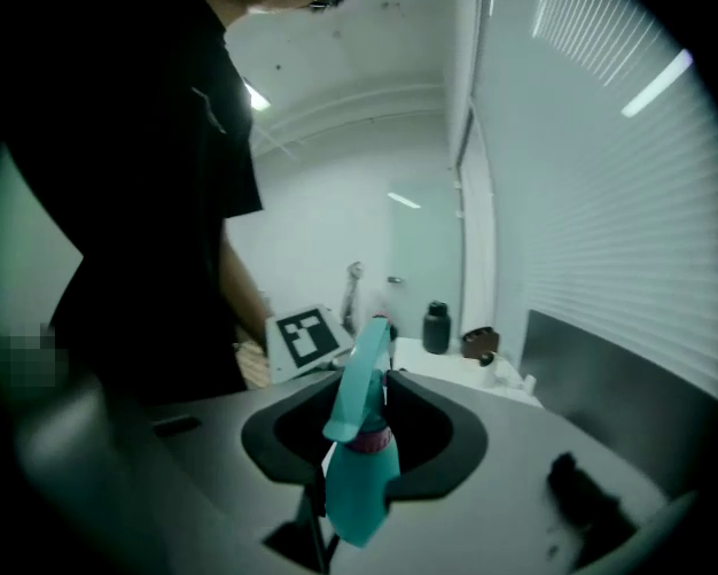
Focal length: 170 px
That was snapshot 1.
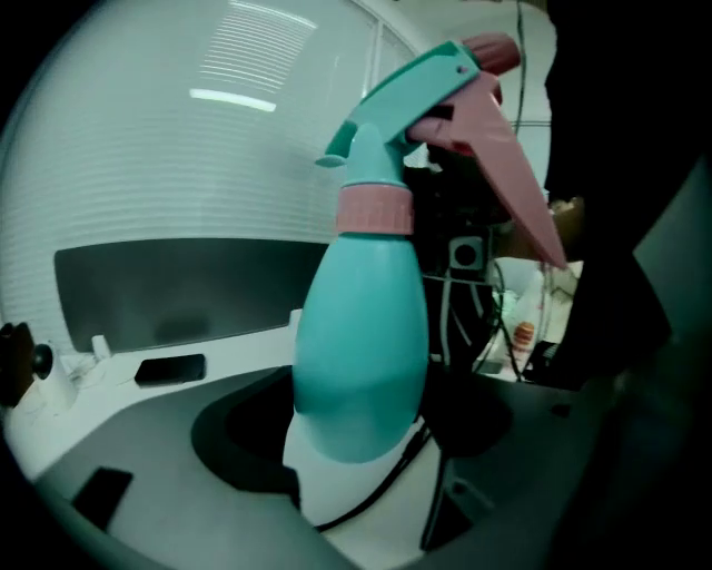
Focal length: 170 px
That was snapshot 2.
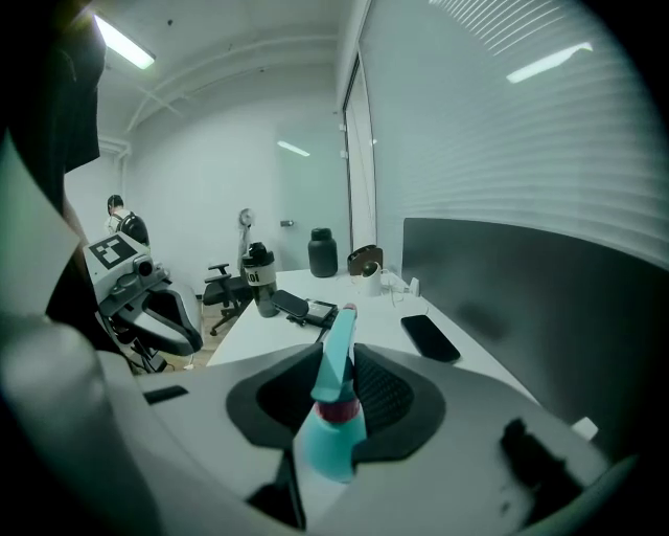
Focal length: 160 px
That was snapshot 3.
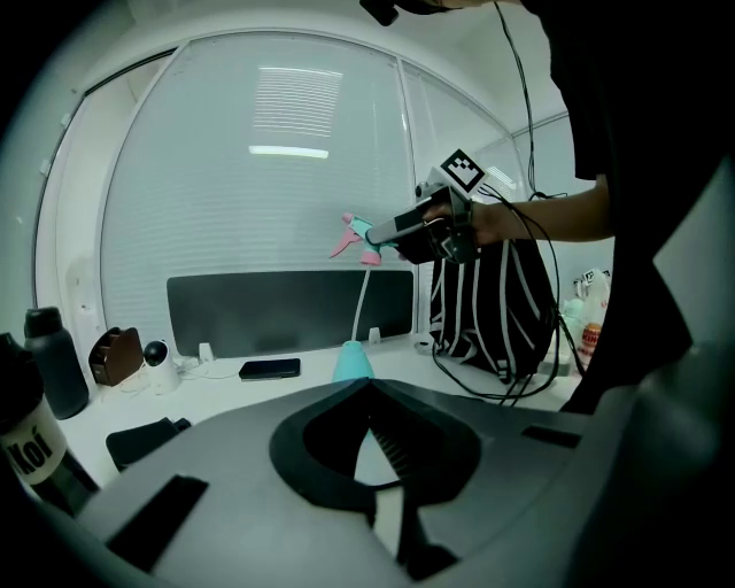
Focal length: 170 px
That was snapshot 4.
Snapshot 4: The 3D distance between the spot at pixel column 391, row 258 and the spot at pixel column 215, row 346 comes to 0.67 meters.
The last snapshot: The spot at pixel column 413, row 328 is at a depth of 0.69 meters.
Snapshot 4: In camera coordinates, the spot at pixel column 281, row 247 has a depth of 0.51 meters.
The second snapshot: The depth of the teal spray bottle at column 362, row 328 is 0.05 meters.
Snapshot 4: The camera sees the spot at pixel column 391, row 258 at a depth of 0.66 meters.
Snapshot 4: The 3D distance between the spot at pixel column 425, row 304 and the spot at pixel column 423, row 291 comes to 0.06 meters.
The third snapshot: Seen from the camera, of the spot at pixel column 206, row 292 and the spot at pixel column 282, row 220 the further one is the spot at pixel column 282, row 220.
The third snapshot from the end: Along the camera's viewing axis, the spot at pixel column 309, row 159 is 0.44 meters out.
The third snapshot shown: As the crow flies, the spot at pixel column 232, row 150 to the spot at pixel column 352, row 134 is 1.55 meters.
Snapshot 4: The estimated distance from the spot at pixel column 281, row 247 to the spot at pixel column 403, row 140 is 0.72 meters.
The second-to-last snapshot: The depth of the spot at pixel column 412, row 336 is 0.31 meters.
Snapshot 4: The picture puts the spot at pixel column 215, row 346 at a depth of 0.41 meters.
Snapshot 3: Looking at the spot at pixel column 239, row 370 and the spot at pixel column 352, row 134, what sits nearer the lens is the spot at pixel column 239, row 370.
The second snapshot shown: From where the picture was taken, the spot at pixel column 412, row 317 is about 0.06 meters away.
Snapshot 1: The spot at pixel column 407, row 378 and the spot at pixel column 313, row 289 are 2.55 meters apart.
